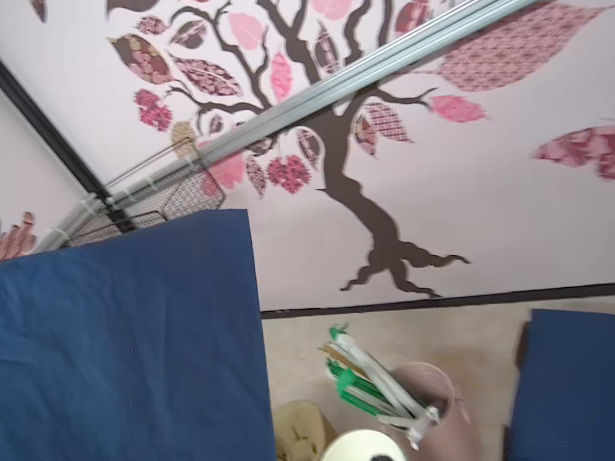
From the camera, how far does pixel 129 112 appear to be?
761mm

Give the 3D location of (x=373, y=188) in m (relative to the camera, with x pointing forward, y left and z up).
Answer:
(0.724, -0.106, 0.066)

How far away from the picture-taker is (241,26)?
0.605 m

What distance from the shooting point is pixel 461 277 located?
2.553 feet

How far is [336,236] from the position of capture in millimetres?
811

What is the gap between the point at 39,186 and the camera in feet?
2.662

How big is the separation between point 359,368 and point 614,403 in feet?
0.839

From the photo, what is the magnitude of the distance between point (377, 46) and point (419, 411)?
45.4cm

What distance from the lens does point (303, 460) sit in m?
0.538

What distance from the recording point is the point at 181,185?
83.8 centimetres

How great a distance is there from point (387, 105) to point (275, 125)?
0.564ft

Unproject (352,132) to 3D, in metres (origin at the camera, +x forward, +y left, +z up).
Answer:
(0.671, -0.065, 0.145)

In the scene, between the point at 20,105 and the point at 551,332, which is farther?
the point at 20,105

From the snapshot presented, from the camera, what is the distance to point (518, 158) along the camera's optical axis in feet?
2.077

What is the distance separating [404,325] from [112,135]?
0.692 meters

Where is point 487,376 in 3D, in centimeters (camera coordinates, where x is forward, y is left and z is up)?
(62.6, -25.5, -20.1)

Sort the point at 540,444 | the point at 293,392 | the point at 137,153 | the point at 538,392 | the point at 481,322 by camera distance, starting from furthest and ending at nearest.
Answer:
the point at 137,153 → the point at 293,392 → the point at 481,322 → the point at 538,392 → the point at 540,444

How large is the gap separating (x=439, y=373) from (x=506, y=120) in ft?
1.084

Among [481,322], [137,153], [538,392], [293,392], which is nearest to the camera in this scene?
[538,392]

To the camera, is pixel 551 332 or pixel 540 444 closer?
pixel 540 444

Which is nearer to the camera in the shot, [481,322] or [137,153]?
[481,322]

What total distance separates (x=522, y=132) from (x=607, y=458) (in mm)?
374

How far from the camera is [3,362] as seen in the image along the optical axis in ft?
0.474
